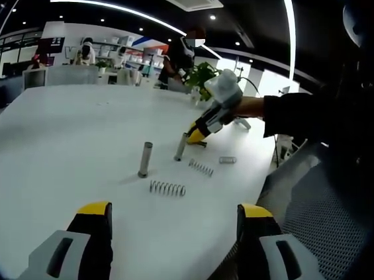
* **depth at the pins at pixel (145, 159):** 20 cm
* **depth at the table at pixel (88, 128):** 28 cm
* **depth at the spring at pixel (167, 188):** 20 cm
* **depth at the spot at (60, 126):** 24 cm
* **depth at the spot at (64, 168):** 15 cm
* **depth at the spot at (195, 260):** 11 cm
